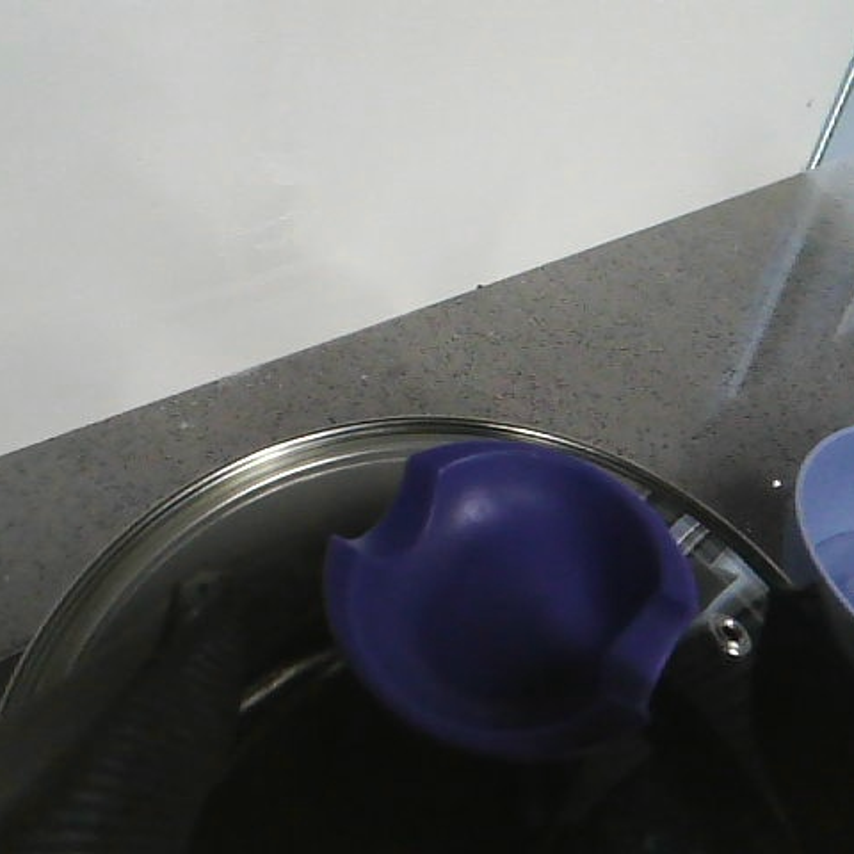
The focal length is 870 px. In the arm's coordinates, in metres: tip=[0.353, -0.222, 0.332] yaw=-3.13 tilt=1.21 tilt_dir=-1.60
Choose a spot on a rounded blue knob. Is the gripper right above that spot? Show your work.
Rounded blue knob: pixel (507, 596)
Spot straight below the gripper: (485, 711)
Error right in the picture ≈ 0.003 m
Error up in the picture ≈ 0.021 m
Picture right, in the arm's axes = (cos(yaw), sin(yaw)) = (cos(-3.13), sin(-3.13)) = (-1.000, -0.012)
Picture up, in the arm's axes = (-sin(yaw), cos(yaw)) = (0.012, -1.000)
Move = error right * picture right + error up * picture up = 0.003 * (-1.000, -0.012) + 0.021 * (0.012, -1.000) = (-0.003, -0.021) m
New position = tip + move = (0.353, -0.222) + (-0.003, -0.021) = (0.350, -0.243) m
Length of the move = sqrt((-0.003)^2 + (-0.021)^2) = 0.021 m
Lined up (within 0.02 m)? 0.021 >= 0.02, so no
